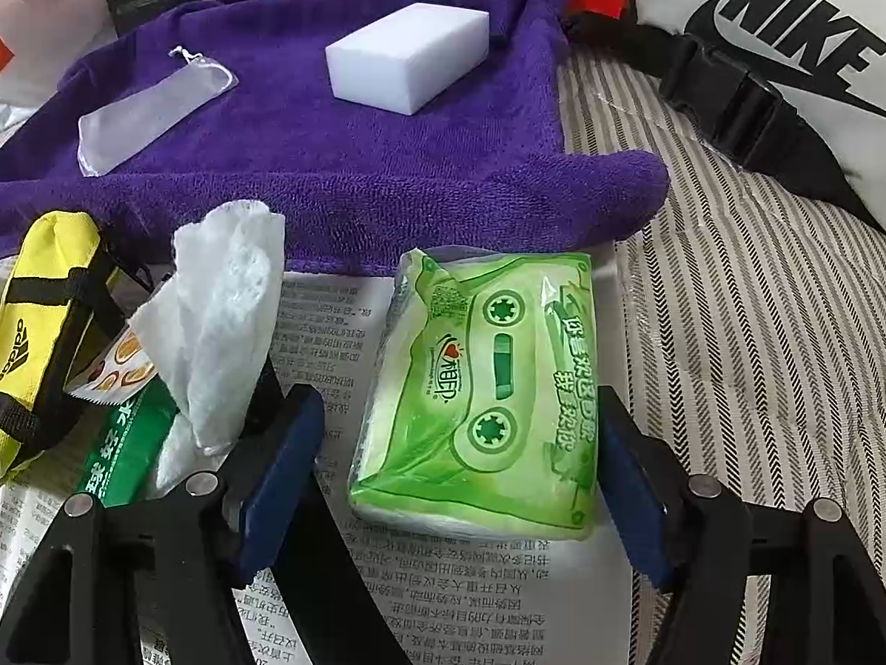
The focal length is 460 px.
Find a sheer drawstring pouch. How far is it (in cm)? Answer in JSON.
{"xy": [146, 118], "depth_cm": 22.1}
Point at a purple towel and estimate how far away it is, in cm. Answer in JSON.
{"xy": [309, 159], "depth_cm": 18.6}
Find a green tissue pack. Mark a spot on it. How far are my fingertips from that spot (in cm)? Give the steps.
Where the fingertips would meet: pixel (455, 401), depth ≈ 12.9 cm
Green tissue pack: pixel (487, 389), depth ≈ 9.3 cm
Forward = object depth - fingertip depth = 9.3 - 12.9 = -3.6 cm
Right of the fingertips ≈ 0.6 cm
Down from the fingertips ≈ -1.3 cm
Straight-line distance = sqrt(forward^2 + right^2 + down^2) = sqrt((-3.6)^2 + 0.6^2 + (-1.3)^2) = 3.9 cm
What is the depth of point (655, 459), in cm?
7.9
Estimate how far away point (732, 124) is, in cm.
18.7
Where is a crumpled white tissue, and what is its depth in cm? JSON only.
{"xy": [220, 315], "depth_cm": 7.9}
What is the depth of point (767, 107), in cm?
16.9
